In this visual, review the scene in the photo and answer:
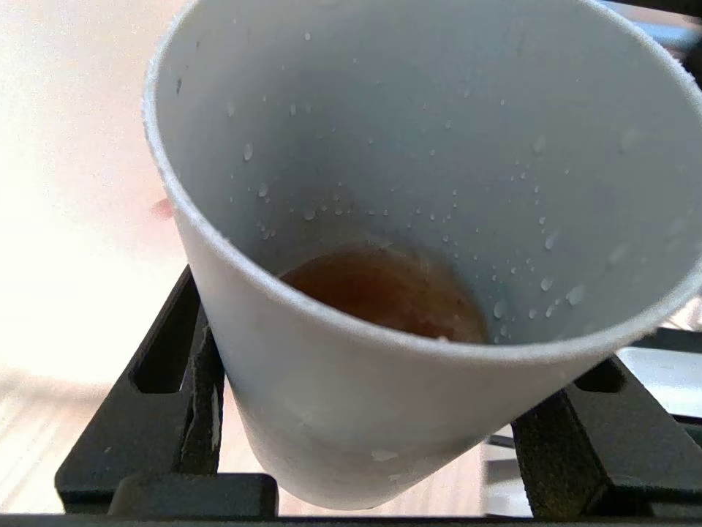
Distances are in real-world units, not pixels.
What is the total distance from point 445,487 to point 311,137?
0.21m

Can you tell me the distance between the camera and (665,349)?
0.38 metres

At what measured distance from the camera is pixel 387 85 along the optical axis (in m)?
0.10

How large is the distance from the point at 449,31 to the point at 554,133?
0.089ft

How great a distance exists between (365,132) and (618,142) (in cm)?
5.1

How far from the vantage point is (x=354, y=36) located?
9.1 cm

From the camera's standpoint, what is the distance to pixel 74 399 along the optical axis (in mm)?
249

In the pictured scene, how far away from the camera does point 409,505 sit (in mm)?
236

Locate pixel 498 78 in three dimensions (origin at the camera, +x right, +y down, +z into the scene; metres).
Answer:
(0.028, -0.035, 0.093)

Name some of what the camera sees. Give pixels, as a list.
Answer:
- cup (429,255)

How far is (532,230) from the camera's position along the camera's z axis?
3.86 inches

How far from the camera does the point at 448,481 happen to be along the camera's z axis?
246 mm

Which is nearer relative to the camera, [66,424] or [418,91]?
[418,91]

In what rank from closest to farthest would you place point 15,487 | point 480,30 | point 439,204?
point 480,30 → point 439,204 → point 15,487

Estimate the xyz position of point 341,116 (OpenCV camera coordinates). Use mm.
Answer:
(-2, -32, 105)

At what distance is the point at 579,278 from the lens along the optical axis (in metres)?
0.08

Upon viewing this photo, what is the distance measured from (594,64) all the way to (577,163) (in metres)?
0.02

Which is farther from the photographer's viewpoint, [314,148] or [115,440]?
[314,148]
